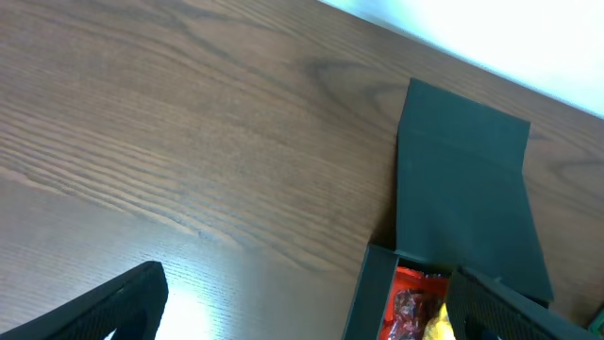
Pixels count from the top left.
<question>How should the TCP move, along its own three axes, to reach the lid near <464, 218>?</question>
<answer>Right by 0.196 m, then down by 0.145 m, then forward by 0.240 m</answer>
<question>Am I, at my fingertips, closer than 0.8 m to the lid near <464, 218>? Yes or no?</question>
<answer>Yes</answer>
